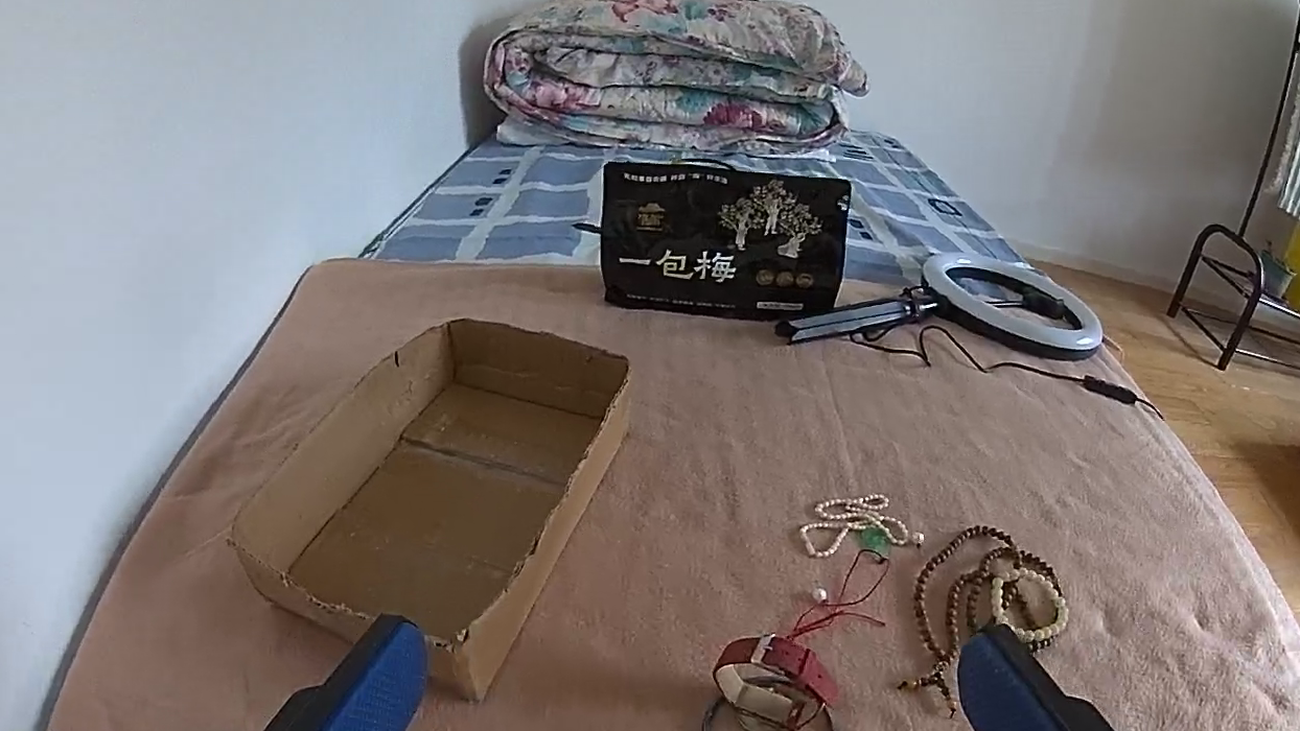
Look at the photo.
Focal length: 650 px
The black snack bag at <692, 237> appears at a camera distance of 60cm.
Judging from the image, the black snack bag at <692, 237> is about 24cm long.
